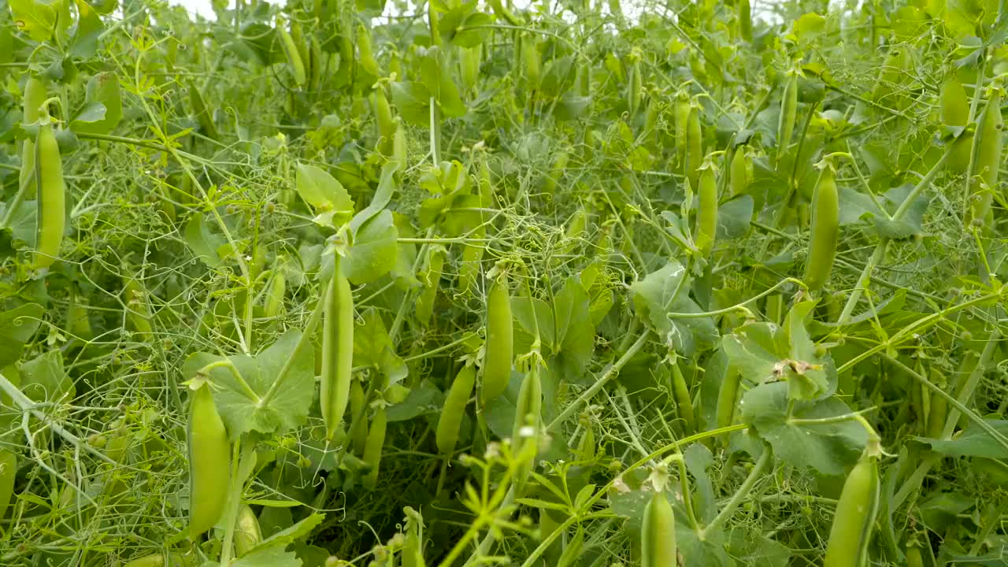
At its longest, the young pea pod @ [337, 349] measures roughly 7 cm.
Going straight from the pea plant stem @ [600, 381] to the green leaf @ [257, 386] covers 15 cm.
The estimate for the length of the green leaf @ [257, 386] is 5 cm.
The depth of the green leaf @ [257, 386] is 56 cm.
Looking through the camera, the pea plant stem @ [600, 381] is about 61 cm away.
